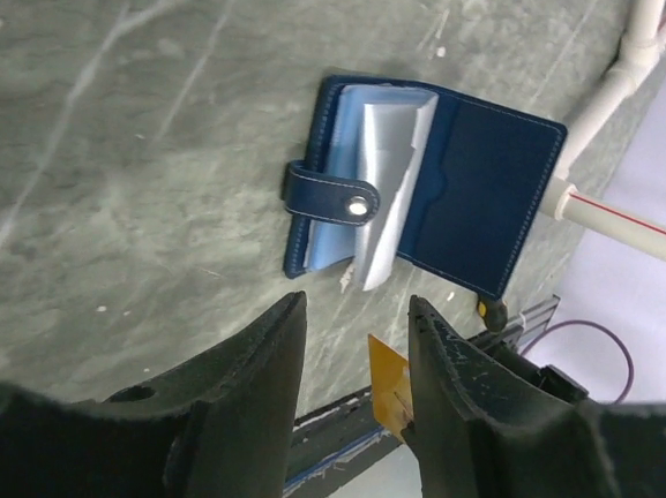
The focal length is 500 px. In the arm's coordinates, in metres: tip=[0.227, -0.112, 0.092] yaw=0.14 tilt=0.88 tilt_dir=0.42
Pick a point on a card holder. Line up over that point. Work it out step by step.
Card holder: pixel (488, 150)
Where the gripper would land: (193, 197)
Offset right in the picture ≈ 0.146 m
Offset up in the picture ≈ -0.021 m, after correcting for the viewing angle (in raw pixels, the point is above the landing spot)
Picture right, in the arm's axes = (cos(yaw), sin(yaw)) = (cos(0.14), sin(0.14)) = (0.990, 0.140)
Picture up, in the arm's axes = (-sin(yaw), cos(yaw)) = (-0.140, 0.990)
Move = offset right · picture right + offset up · picture up = 0.146 · (0.990, 0.140) + (-0.021) · (-0.140, 0.990) = (0.147, 0.000) m
Goal = tip + move = (0.227, -0.112) + (0.147, 0.000) = (0.374, -0.112) m
Distance to move = √(0.147² + 0.000²) = 0.147 m
Lined up before moving (within 0.02 m)? 0.147 ≥ 0.02, so no
